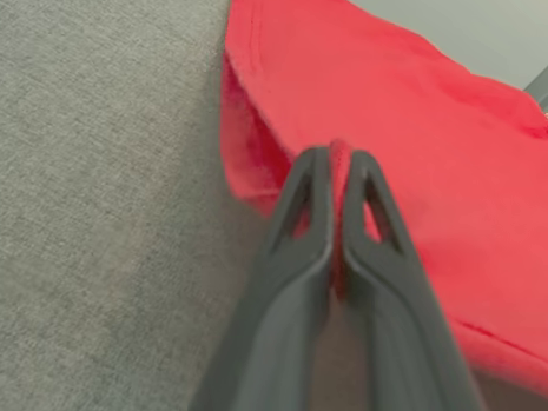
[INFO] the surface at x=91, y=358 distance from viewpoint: 0.163 meters.
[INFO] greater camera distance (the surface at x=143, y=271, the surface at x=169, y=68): The surface at x=169, y=68.
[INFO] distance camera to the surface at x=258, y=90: 0.234 meters.
